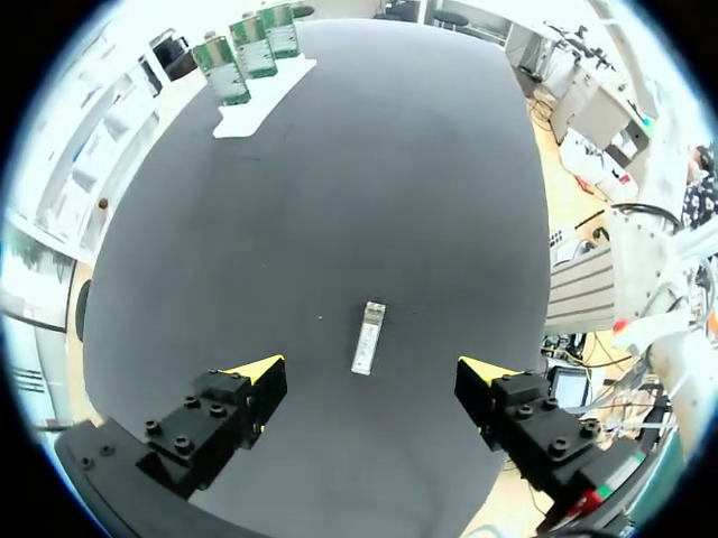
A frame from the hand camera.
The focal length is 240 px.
What's the distance from my viewpoint to the spot at column 393, row 149? -> I'd say 9.0 in.
Are the camera and the spot at column 424, row 156 separated by more than 4 in? Yes or no? -> yes
How far does the camera sit from the spot at column 361, row 130? -> About 9.4 in from the camera.
Find the depth of the spot at column 296, row 144. -> The spot at column 296, row 144 sits about 9.3 in away.
Quick one: depth of the spot at column 279, row 147? -> The spot at column 279, row 147 sits about 9.3 in away.
In terms of distance to the camera, which is greater: the spot at column 403, row 335 or the spot at column 507, row 437? -> Looks like the spot at column 403, row 335.
